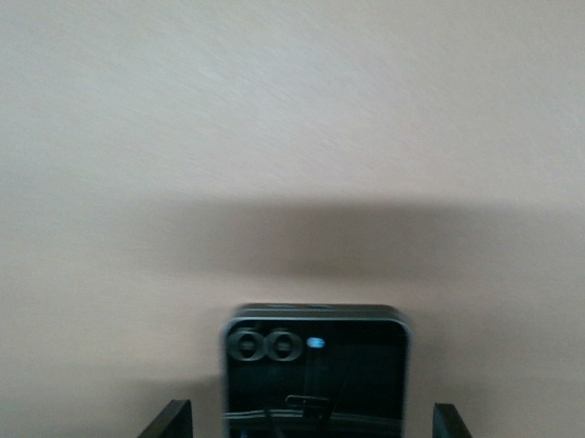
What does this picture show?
It shows a dark, glossy phone-like object at the bottom of the view, between two black gripper tips, against a plain beige surface.
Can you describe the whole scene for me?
A plain, pale beige surface fills most of the view, with soft, blurry shadows across it. At the bottom, a shiny black object with rounded corners and two round camera lenses sits between a pair of dark gripper tips, and its lower part is cut off by the edge of the photo.
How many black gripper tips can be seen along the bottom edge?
Two gripper tips are visible.
